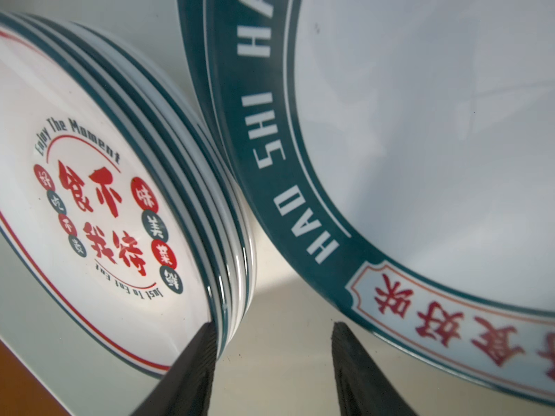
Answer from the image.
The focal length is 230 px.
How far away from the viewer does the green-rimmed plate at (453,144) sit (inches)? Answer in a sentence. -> The depth of the green-rimmed plate at (453,144) is 2.9 in.
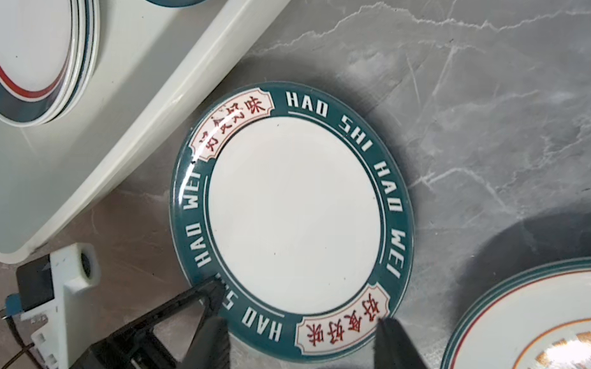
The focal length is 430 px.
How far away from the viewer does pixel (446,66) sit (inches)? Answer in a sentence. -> The depth of pixel (446,66) is 9.5 in.
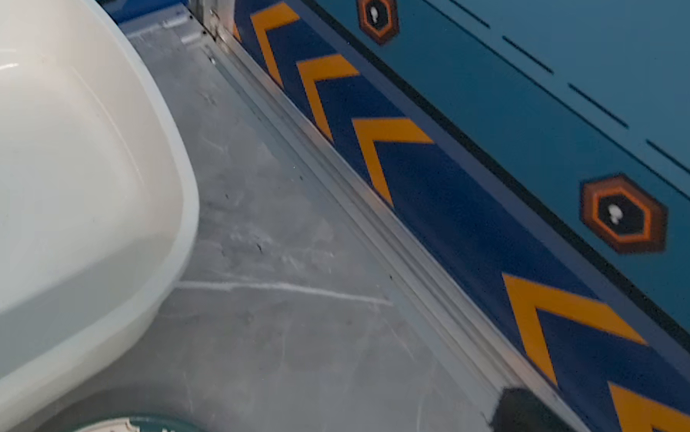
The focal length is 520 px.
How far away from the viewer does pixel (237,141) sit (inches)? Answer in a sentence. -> The depth of pixel (237,141) is 16.7 in.
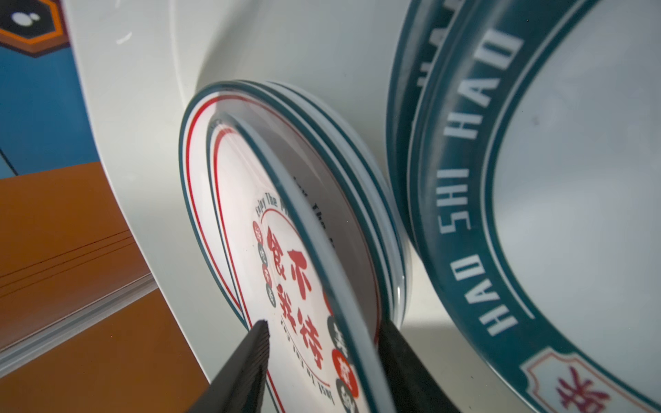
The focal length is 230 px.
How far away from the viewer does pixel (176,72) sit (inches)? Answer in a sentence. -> The depth of pixel (176,72) is 6.6 in.
